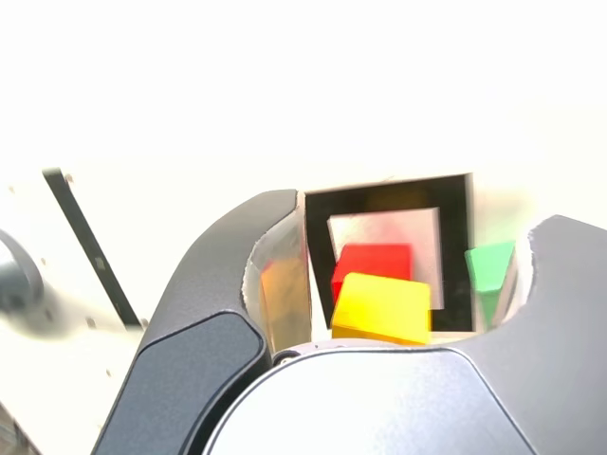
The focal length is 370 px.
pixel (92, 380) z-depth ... 38.7 centimetres.
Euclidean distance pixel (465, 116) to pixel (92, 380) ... 42.4 centimetres.
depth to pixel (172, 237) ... 26.5 centimetres.
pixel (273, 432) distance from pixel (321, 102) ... 17.2 centimetres.
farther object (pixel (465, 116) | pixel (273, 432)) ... Pixel (465, 116).
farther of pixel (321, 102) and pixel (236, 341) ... Pixel (321, 102).
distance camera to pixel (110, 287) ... 30.9 centimetres.
